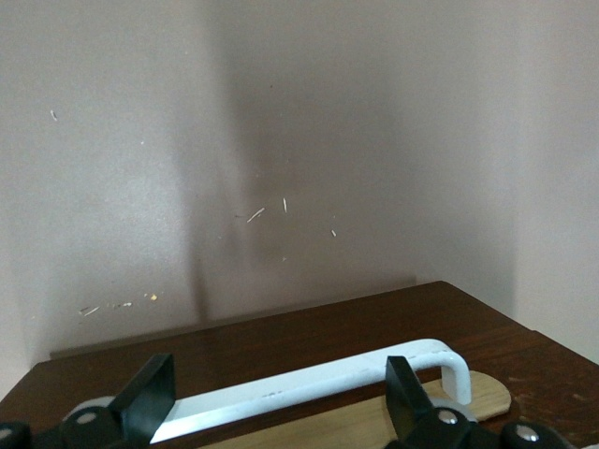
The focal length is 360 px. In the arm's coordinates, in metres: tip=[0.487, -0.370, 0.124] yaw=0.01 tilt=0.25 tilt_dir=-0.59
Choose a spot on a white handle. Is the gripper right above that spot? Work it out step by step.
White handle: at (309, 386)
Where the gripper would land: (279, 365)
Offset right in the image: about 0.010 m
Offset up in the image: about -0.003 m
Image right, in the arm's axes = (cos(yaw), sin(yaw)) = (cos(0.01), sin(0.01)) = (1.000, 0.010)
Image up, in the arm's axes = (-sin(yaw), cos(yaw)) = (-0.010, 1.000)
Move = offset right * image right + offset up * image up = 0.010 * (1.000, 0.010) + (-0.003) * (-0.010, 1.000) = (0.010, -0.003) m
Target = tip + move = (0.487, -0.370) + (0.010, -0.003) = (0.497, -0.373) m
Distance to move = sqrt(0.010^2 + (-0.003)^2) = 0.010 m
Lined up (within 0.02 m)? 0.010 < 0.02, so yes
